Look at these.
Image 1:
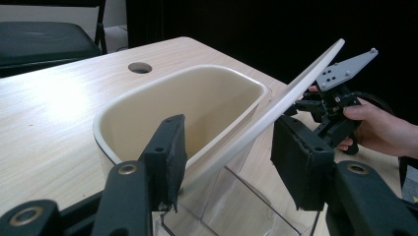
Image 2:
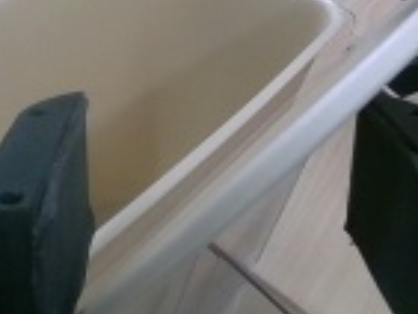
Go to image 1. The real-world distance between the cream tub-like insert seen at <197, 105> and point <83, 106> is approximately 0.210 m.
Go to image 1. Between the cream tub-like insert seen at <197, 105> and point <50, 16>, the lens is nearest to the cream tub-like insert seen at <197, 105>.
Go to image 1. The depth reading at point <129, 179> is 0.062 m.
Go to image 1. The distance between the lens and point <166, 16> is 1.184 m.
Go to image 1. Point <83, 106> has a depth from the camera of 0.333 m.
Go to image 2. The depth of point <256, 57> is 0.225 m.
